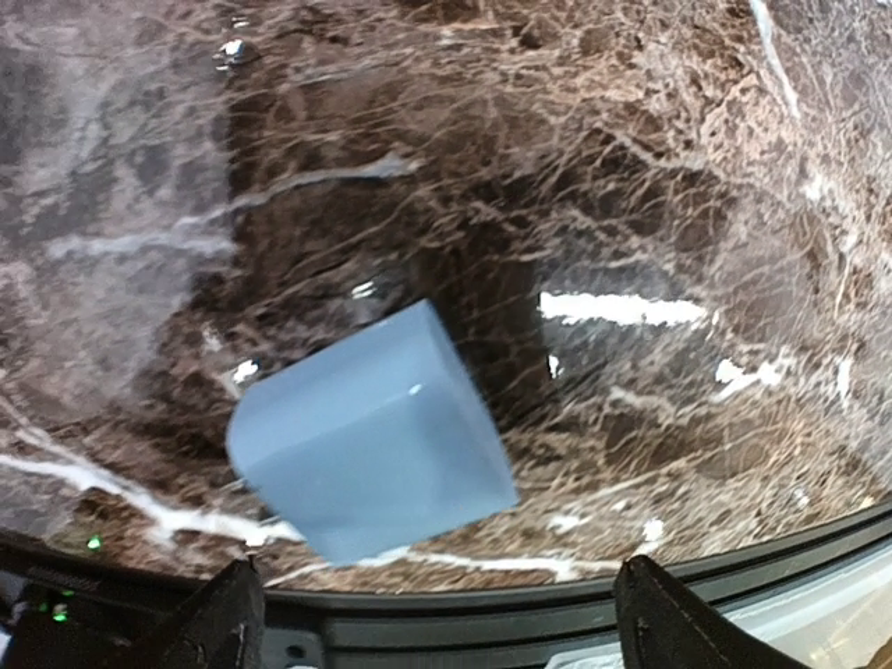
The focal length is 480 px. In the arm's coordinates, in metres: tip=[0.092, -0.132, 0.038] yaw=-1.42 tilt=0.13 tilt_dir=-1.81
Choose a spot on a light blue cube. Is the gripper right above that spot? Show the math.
Light blue cube: at (370, 432)
Spot straight below the gripper: (430, 493)
Offset right in the image ≈ -0.011 m
Offset up in the image ≈ 0.040 m
Image right, in the arm's axes = (cos(yaw), sin(yaw)) = (cos(-1.42), sin(-1.42)) = (0.150, -0.989)
Image up, in the arm's axes = (-sin(yaw), cos(yaw)) = (0.989, 0.150)
Move = offset right × image right + offset up × image up = -0.011 × (0.150, -0.989) + 0.040 × (0.989, 0.150) = (0.038, 0.017) m
New position = tip + move = (0.092, -0.132) + (0.038, 0.017) = (0.130, -0.115) m
Distance to move = √(0.038² + 0.017²) = 0.042 m
Lined up (within 0.02 m)? 0.042 ≥ 0.02, so no
